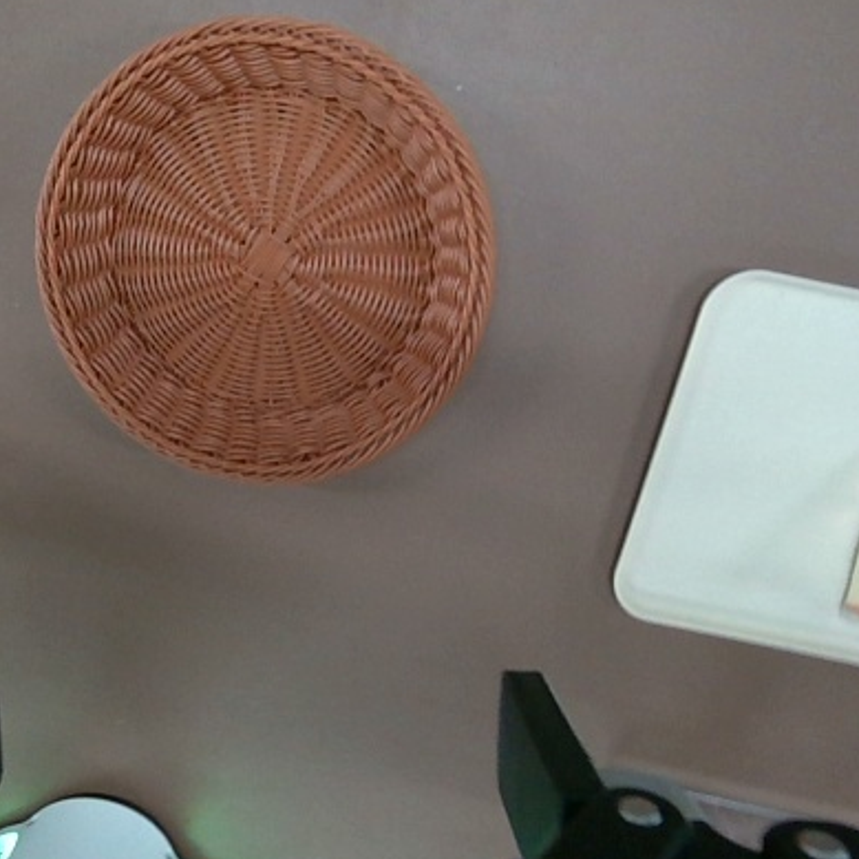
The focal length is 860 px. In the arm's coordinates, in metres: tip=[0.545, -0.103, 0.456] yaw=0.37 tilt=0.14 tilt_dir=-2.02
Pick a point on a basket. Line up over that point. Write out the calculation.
Basket: at (266, 241)
Going straight down, the gripper lands at: (362, 319)
Offset right in the image ≈ -0.065 m
Offset up in the image ≈ 0.053 m
Image right, in the arm's axes = (cos(yaw), sin(yaw)) = (cos(0.37), sin(0.37)) = (0.932, 0.362)
Image up, in the arm's axes = (-sin(yaw), cos(yaw)) = (-0.362, 0.932)
Move = offset right · image right + offset up · image up = -0.065 · (0.932, 0.362) + 0.053 · (-0.362, 0.932) = (-0.080, 0.026) m
Target = tip + move = (0.545, -0.103) + (-0.080, 0.026) = (0.465, -0.077) m
Length of the move = √((-0.080)² + 0.026²) = 0.084 m
Lined up to begin with (within 0.02 m)? 0.084 ≥ 0.02, so no
